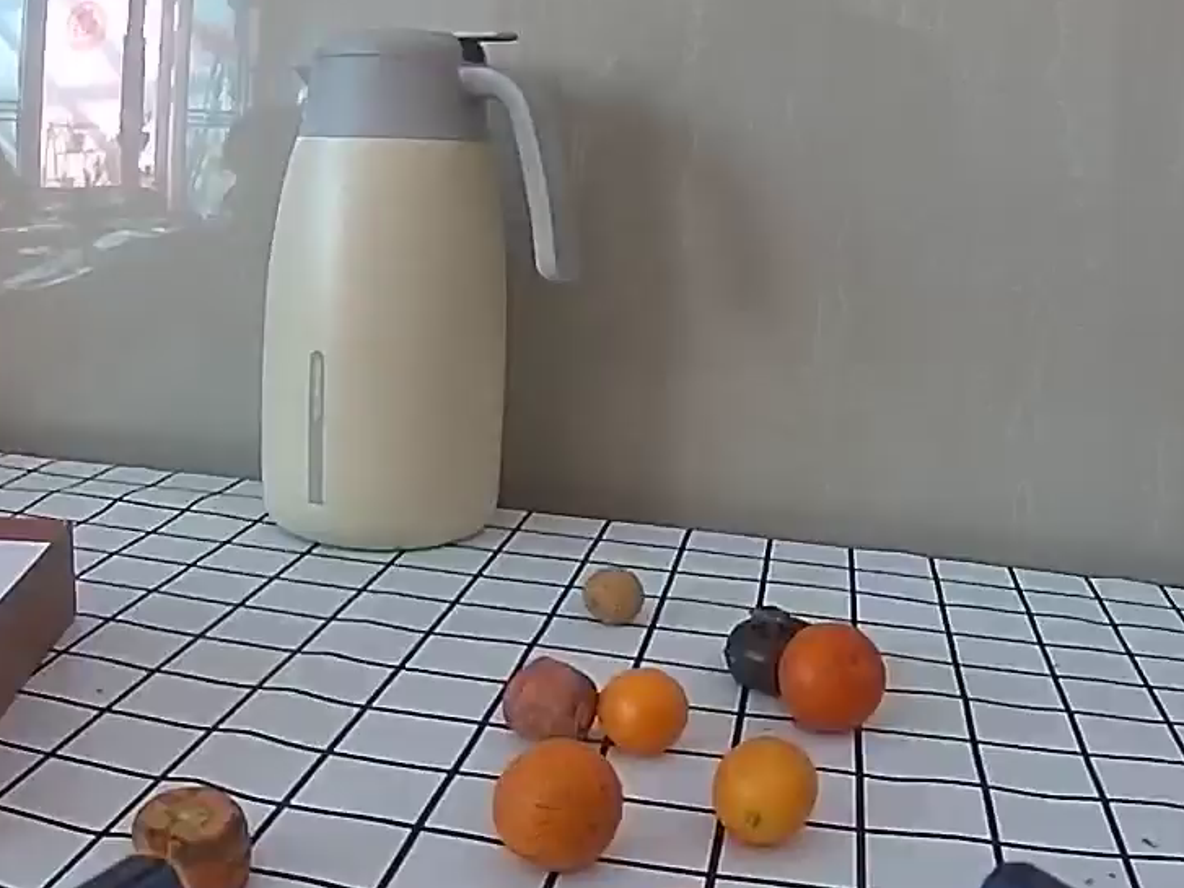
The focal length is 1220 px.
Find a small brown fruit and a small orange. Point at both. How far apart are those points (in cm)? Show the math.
Small brown fruit: at (546, 694), depth ≈ 44.6 cm
Small orange: at (763, 789), depth ≈ 38.5 cm
Difference across the image ≈ 7.5 cm
Depth difference = 44.6 − 38.5 = 6.1 cm
Total distance = √(difference across the image² + depth difference²) = √(7.5² + 6.1²) = 9.7 cm
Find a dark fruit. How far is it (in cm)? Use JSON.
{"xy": [754, 649], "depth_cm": 50.6}
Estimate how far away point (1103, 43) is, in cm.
62.2
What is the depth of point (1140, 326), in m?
0.666
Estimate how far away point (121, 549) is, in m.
0.627
